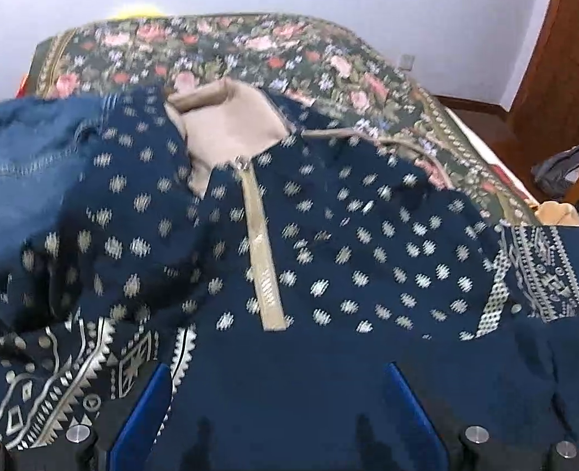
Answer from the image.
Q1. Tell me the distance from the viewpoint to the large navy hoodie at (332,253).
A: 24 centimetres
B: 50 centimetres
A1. A

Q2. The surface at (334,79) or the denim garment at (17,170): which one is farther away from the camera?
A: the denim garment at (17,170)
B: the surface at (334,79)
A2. B

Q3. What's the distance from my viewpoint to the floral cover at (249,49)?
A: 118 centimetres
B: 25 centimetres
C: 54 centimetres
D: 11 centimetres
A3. C

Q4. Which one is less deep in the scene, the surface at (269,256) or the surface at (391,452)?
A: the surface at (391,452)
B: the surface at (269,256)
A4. A

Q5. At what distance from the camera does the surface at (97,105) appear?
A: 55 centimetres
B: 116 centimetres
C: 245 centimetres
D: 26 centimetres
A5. D

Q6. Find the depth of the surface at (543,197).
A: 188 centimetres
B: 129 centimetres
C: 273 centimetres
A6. B

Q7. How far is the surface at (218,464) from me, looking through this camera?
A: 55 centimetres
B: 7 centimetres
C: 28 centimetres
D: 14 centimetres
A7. D

